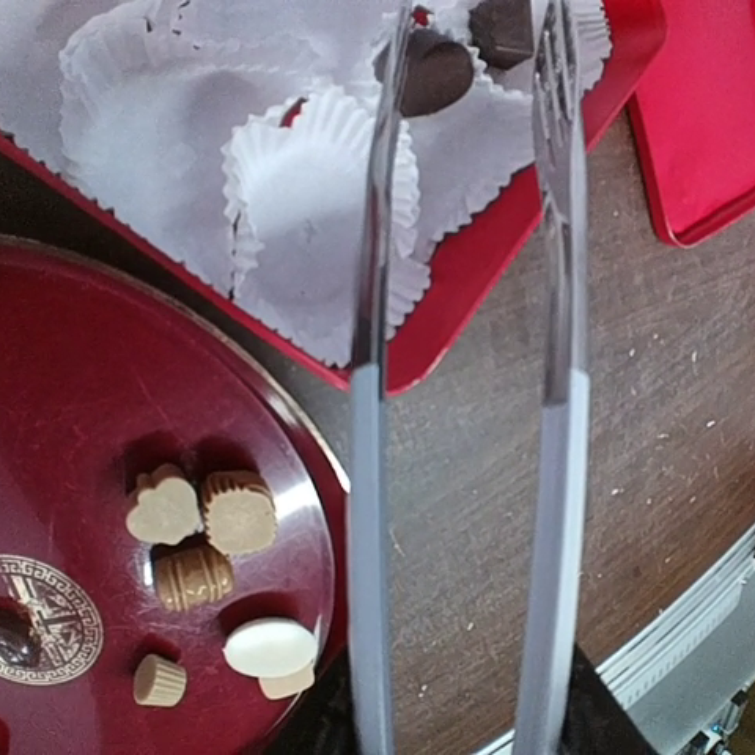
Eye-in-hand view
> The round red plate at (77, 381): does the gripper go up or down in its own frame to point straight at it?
It's up in the gripper's frame.
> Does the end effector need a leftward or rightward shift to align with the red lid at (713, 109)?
Right, as far as I can tell.
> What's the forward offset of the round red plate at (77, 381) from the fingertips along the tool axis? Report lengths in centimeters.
That'd be 6.9 centimeters.
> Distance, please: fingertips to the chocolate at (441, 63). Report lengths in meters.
About 0.171 meters.
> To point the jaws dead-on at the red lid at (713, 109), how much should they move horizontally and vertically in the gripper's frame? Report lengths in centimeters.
To center the red lid at (713, 109) on the tool axis, the gripper moves 15.3 centimeters right and 13.4 centimeters up.
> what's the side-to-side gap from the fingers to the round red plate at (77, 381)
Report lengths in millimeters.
From here, 125 millimeters left.
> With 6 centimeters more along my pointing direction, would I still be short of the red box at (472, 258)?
Yes
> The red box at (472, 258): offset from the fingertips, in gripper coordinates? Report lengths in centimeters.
You'd move 0.4 centimeters right, 5.7 centimeters up and 10.6 centimeters forward.
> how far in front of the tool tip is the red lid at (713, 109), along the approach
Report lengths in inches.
The red lid at (713, 109) is 9.7 inches ahead.
